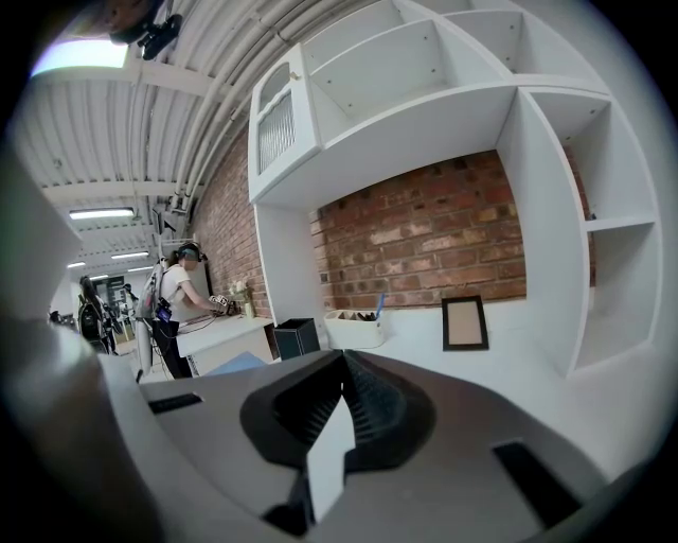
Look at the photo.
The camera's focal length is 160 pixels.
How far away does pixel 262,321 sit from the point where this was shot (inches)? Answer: 40 in
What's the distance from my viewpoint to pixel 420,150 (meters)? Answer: 0.31 m
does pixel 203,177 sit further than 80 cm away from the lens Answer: yes
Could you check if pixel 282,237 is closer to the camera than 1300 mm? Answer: yes
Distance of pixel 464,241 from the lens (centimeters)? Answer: 41 cm
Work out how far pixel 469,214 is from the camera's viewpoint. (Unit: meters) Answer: 0.39 m
